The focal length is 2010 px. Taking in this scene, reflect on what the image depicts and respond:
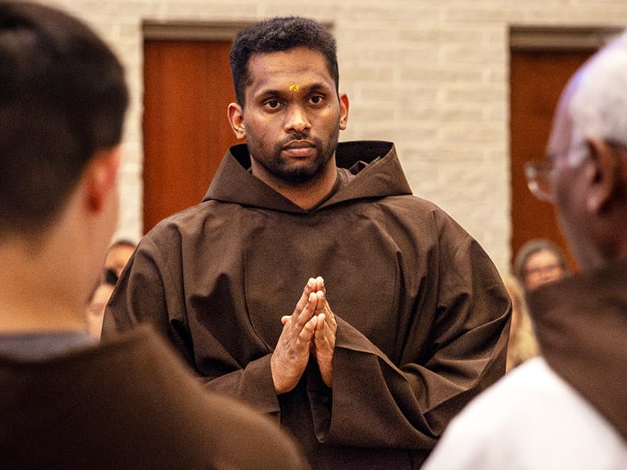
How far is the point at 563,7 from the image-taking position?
33.2 ft

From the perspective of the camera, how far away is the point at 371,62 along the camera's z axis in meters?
9.83

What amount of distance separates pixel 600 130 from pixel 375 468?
102 inches

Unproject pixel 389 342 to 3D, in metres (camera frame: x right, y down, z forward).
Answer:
(0.19, 0.27, 4.98)

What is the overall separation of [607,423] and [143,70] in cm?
785

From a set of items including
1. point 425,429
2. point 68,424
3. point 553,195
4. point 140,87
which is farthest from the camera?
point 140,87

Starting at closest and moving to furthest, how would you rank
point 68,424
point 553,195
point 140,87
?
point 68,424 < point 553,195 < point 140,87

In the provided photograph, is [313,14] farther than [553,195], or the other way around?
[313,14]

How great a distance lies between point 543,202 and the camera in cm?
1049

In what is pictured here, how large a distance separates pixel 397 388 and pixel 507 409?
2.57 metres

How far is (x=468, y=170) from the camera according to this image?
996 centimetres

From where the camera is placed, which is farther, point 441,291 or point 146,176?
point 146,176

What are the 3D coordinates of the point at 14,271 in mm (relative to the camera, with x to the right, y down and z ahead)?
(-314, 38, 2112)

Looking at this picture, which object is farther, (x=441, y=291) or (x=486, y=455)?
(x=441, y=291)

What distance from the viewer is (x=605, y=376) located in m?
2.21

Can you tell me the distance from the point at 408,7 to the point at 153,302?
520 centimetres

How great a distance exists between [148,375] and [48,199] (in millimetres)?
217

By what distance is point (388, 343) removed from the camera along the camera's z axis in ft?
16.3

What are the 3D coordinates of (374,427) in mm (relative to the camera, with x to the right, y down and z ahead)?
(144, 457, 4745)

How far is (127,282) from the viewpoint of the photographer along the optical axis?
5024mm

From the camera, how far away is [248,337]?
15.9 ft

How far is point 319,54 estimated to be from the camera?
17.1ft

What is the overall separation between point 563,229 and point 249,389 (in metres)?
2.17
